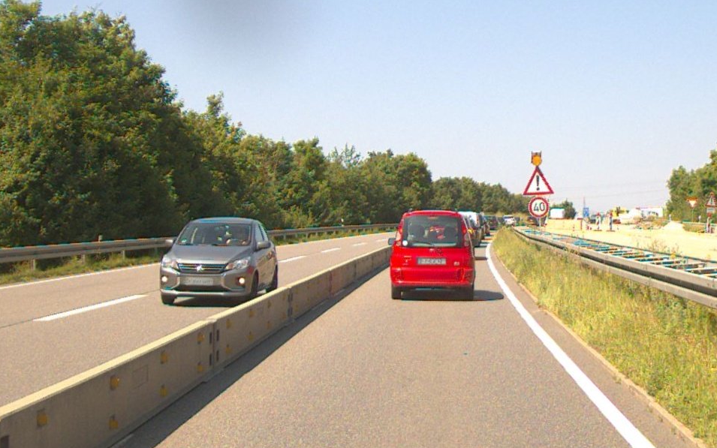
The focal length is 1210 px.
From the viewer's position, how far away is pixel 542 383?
37.5ft

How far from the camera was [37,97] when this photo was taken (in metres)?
41.0

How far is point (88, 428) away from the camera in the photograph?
25.0 feet

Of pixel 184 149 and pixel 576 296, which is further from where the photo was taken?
pixel 184 149

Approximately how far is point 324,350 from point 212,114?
194 feet

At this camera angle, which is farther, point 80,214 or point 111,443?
point 80,214

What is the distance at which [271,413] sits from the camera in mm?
9726

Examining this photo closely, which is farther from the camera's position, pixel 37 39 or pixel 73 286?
pixel 37 39

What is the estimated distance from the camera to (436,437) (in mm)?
8630

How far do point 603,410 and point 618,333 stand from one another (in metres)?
4.58

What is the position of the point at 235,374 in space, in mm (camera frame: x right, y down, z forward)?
(-1217, 1421, 12190)

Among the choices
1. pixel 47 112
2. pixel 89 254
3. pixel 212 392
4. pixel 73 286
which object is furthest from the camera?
pixel 47 112

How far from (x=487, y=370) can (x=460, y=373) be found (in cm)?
32

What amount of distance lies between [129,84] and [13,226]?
392 inches

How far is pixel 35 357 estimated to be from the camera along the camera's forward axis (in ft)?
44.3

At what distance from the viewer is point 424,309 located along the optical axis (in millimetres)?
20502

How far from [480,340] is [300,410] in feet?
20.0

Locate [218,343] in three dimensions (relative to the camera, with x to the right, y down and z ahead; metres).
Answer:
(-1.36, 1.11, 12.04)

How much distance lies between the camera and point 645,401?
10.1m

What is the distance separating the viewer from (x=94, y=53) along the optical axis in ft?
152

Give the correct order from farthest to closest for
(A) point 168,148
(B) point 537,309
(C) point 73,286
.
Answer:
(A) point 168,148, (C) point 73,286, (B) point 537,309

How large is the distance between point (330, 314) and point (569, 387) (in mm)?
8704

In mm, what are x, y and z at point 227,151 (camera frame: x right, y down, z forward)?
(-7379, -3918, 69395)
